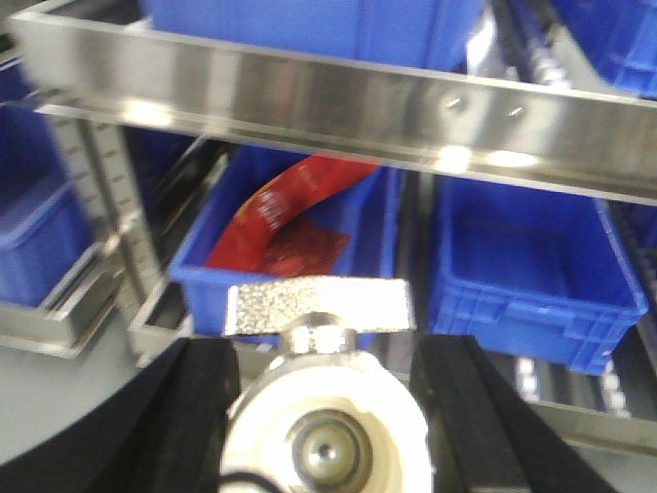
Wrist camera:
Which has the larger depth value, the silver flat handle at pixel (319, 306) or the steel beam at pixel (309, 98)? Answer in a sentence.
Depth comparison of the silver flat handle at pixel (319, 306) and the steel beam at pixel (309, 98): the farther is the steel beam.
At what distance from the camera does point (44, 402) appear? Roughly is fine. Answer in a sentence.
The distance from the camera to point (44, 402) comes out to 98 centimeters.
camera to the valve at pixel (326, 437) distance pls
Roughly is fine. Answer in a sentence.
The range from the camera to the valve at pixel (326, 437) is 11 centimeters.
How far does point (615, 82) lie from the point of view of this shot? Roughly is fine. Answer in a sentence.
From where the picture was taken, point (615, 82) is about 54 centimeters away.
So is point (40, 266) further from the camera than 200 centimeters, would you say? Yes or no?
No.
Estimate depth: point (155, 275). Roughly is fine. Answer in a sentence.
Seen from the camera, point (155, 275) lies at a depth of 91 centimeters.
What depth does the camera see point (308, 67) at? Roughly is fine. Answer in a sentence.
Point (308, 67) sits 49 centimeters from the camera.
